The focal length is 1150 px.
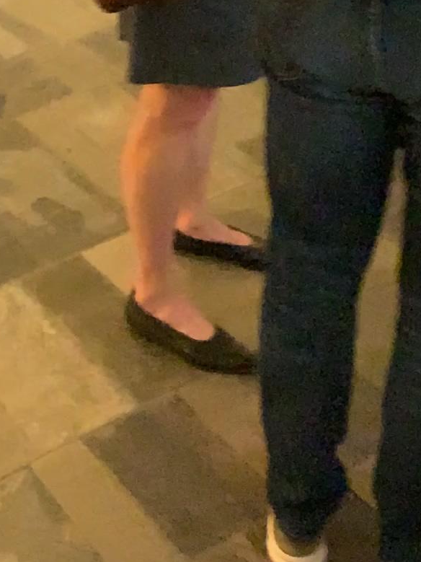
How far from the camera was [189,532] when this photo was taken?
181 centimetres

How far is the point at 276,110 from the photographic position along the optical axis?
144 centimetres

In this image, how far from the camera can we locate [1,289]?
7.41 feet

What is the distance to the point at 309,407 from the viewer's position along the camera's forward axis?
1.60 metres

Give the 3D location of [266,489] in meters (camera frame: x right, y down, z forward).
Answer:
(0.08, 0.30, 1.74)

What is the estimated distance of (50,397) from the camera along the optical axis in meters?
2.03

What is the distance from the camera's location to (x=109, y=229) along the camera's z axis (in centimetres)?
242

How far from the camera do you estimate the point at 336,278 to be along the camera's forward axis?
1486 millimetres

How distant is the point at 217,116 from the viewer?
2.17 metres

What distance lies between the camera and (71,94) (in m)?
2.86

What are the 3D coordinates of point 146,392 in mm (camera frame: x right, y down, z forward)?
(-112, 191, 2049)
